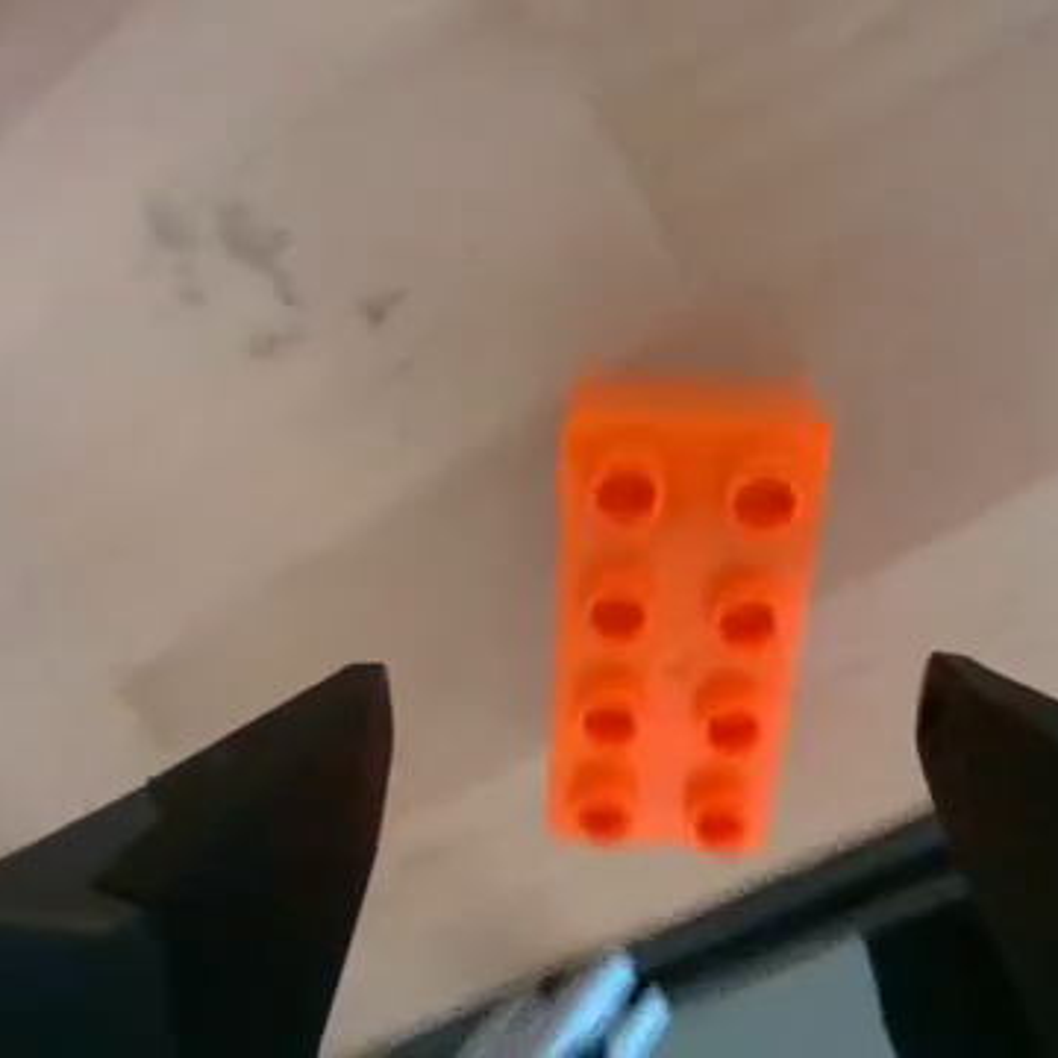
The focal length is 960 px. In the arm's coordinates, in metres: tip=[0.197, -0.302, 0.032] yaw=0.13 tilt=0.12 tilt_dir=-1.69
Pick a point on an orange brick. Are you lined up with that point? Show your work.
Orange brick: pixel (695, 648)
Where the gripper would land: (641, 582)
Offset right in the image: about 0.008 m
Offset up in the image: about -0.012 m
Image right, in the arm's axes = (cos(yaw), sin(yaw)) = (cos(0.13), sin(0.13)) = (0.992, 0.130)
Image up, in the arm's axes = (-sin(yaw), cos(yaw)) = (-0.130, 0.992)
Move = offset right * image right + offset up * image up = 0.008 * (0.992, 0.130) + (-0.012) * (-0.130, 0.992) = (0.009, -0.011) m
New position = tip + move = (0.197, -0.302) + (0.009, -0.011) = (0.206, -0.313) m
Length of the move = sqrt(0.009^2 + (-0.011)^2) = 0.014 m
Lined up (within 0.02 m)? 0.014 < 0.02, so yes
